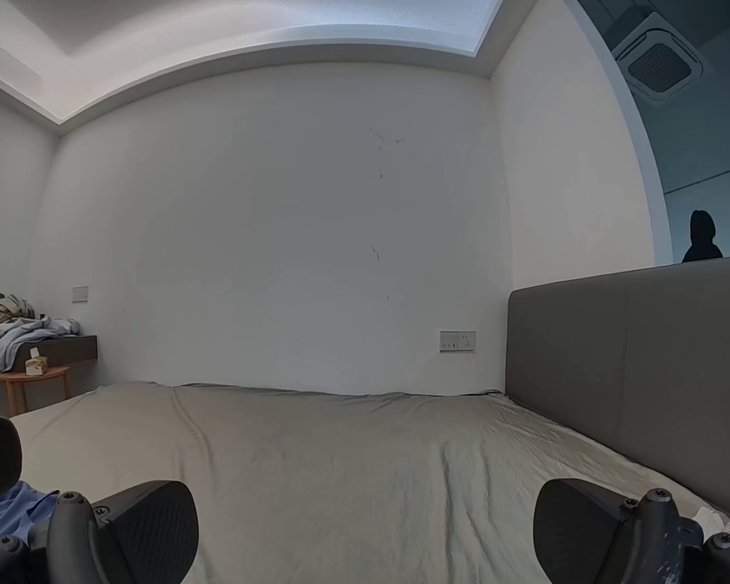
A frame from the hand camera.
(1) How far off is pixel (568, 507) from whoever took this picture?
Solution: The camera is 0.058 meters from pixel (568, 507).
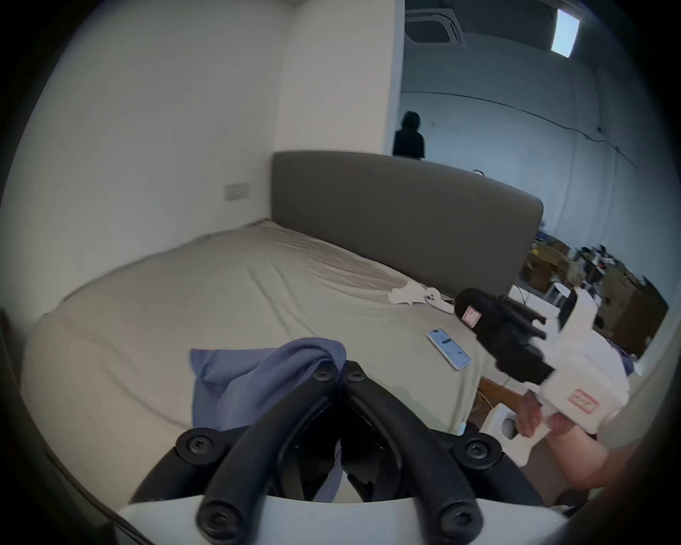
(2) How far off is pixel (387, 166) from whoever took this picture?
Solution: The camera is 0.714 meters from pixel (387, 166).
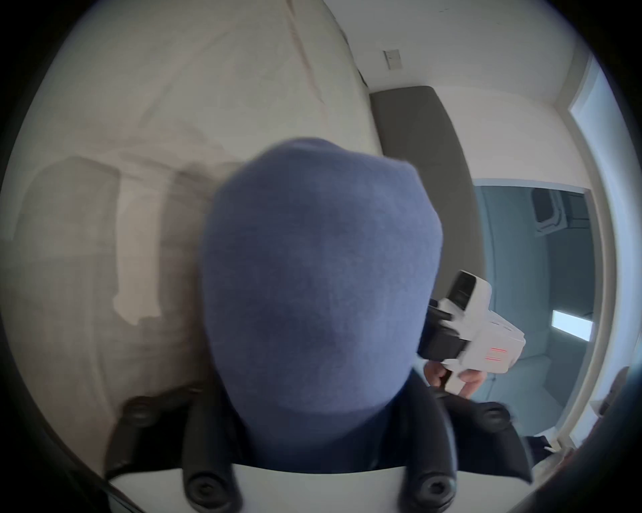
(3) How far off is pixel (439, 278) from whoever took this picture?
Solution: The camera is 0.807 meters from pixel (439, 278).
